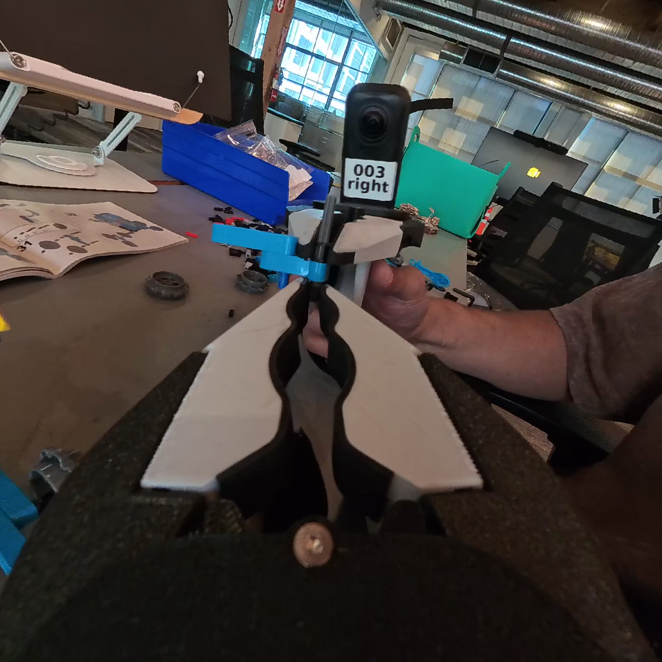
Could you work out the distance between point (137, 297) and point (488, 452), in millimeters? 328 mm
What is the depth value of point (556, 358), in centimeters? 36.4 cm
